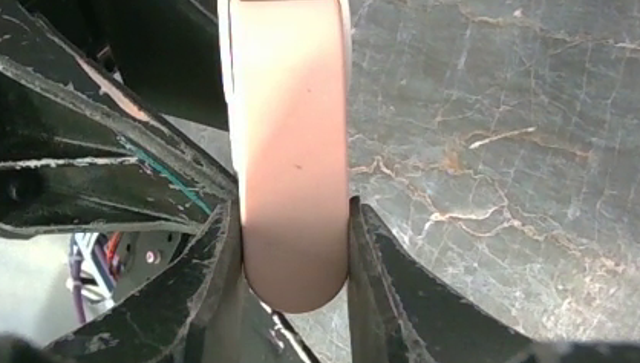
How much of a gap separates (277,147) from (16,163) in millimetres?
86

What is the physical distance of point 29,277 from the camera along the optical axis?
0.64 m

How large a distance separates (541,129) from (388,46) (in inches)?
4.05

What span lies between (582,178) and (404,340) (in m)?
0.23

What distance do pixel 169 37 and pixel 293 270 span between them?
0.299 feet

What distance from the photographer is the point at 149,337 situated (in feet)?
0.25

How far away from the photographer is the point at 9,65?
145mm

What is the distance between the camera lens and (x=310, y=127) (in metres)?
0.13

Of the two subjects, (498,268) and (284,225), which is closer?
(284,225)

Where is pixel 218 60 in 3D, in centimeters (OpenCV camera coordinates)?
(-3.0, -3.5, 19.0)

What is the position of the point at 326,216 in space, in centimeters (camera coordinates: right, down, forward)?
(0.1, 0.7, 13.3)

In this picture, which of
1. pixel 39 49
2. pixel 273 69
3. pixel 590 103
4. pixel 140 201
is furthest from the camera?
pixel 590 103

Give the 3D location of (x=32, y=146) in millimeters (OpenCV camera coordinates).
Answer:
(-77, -10, 176)

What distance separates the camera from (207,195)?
0.17 m

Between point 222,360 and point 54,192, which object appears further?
point 54,192

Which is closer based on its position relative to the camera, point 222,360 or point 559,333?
point 222,360

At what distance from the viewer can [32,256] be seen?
2.105 ft

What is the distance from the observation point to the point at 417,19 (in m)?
0.35

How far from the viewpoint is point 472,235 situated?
0.32m

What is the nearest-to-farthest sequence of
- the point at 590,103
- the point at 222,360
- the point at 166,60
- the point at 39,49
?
the point at 222,360
the point at 39,49
the point at 166,60
the point at 590,103

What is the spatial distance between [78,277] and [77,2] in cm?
42.0

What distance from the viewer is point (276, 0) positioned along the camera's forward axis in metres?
0.13

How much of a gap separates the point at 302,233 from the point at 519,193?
0.624 feet
